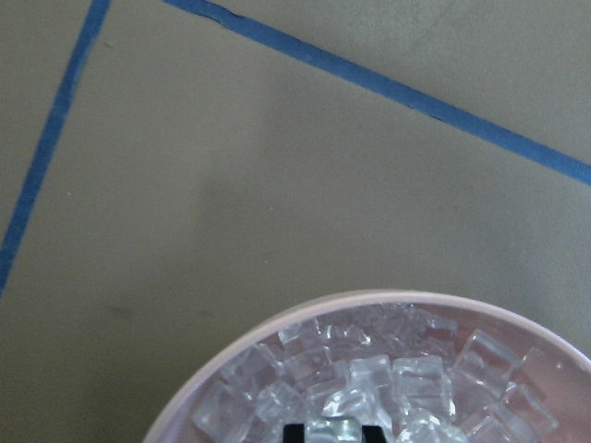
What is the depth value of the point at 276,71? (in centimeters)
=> 23.4
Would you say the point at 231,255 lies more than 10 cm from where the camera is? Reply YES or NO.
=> YES.
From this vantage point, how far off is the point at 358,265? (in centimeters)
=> 24.2
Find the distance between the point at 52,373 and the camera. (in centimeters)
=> 24.4
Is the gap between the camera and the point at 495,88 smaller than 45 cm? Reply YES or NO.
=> YES.
